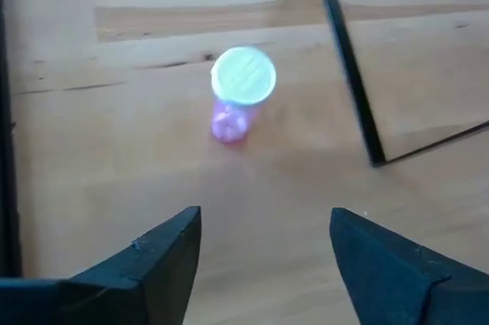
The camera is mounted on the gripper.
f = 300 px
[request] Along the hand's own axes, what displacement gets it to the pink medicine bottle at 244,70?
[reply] Left by 0.010 m, then up by 0.052 m, then forward by 0.035 m
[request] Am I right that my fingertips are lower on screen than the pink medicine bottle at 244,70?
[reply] Yes
